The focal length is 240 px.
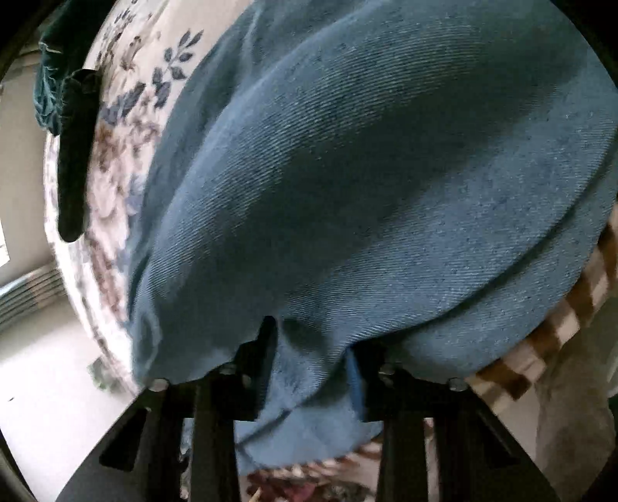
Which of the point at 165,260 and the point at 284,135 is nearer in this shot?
the point at 284,135

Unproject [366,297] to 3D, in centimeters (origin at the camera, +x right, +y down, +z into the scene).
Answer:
(2.2, 1.2, 8.2)

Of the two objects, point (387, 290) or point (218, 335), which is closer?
point (387, 290)

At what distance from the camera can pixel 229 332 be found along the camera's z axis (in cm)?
11.2

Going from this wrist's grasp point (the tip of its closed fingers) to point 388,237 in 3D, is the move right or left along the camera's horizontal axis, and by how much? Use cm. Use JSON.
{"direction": "right", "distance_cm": 2.6}

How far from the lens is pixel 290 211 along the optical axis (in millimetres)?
74

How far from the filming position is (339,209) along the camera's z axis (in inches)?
2.83

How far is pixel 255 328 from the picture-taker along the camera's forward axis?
0.351ft

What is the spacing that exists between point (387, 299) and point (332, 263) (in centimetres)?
2.3

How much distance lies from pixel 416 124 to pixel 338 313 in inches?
2.79

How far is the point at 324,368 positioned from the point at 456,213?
0.271ft

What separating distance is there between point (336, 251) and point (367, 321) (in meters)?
0.03

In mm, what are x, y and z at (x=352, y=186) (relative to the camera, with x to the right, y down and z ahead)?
(14, -23, 67)

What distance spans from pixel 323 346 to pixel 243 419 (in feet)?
0.15

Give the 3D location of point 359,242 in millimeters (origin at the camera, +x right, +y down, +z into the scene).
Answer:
(18, -7, 76)

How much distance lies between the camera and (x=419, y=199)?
65 millimetres

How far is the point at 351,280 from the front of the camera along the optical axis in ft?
0.27

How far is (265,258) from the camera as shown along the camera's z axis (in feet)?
0.28

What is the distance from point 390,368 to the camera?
2.89 inches

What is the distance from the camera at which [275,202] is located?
7.2 cm

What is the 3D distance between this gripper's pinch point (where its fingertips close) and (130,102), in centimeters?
25.4

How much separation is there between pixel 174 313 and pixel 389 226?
0.353ft

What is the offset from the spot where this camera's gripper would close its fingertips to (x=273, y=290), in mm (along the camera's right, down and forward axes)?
(-14, -25, -34)
